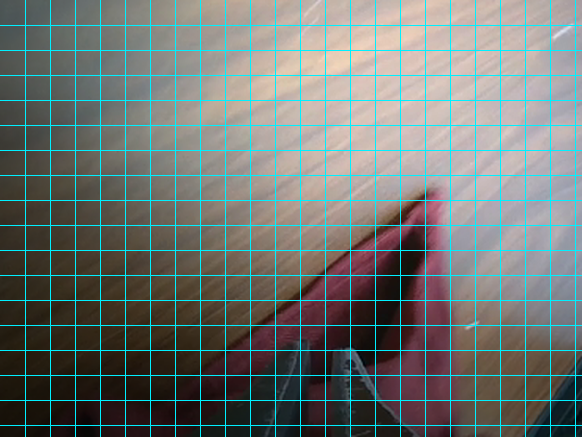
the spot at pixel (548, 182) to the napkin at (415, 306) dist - 5.2 inches.
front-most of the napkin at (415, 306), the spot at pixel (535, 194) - The napkin at (415, 306).
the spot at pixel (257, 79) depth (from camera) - 5.9 inches.
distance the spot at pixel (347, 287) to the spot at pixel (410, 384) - 2.6 inches.
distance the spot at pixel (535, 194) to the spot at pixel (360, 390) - 8.9 inches.
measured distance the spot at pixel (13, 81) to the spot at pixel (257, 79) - 2.2 inches.
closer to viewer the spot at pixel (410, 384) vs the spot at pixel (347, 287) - The spot at pixel (347, 287).
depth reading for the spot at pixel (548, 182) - 12.2 inches.
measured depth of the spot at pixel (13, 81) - 4.4 inches.
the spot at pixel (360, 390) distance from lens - 4.3 inches.
